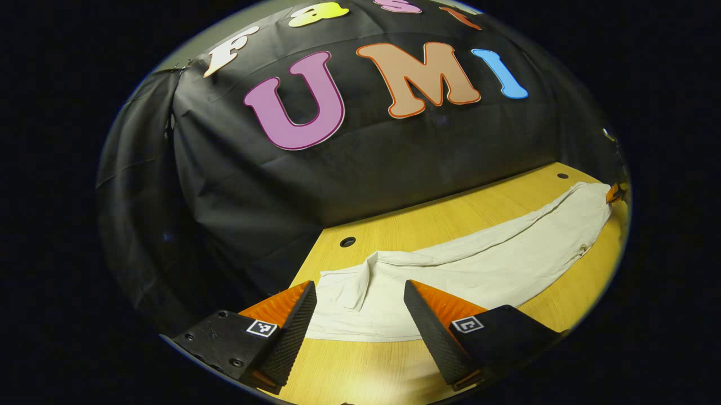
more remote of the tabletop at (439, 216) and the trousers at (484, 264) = the tabletop
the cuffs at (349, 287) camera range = 0.338 meters
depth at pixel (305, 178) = 0.534 meters
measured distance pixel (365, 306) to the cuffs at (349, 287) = 0.074 meters
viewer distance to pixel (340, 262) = 0.456 meters
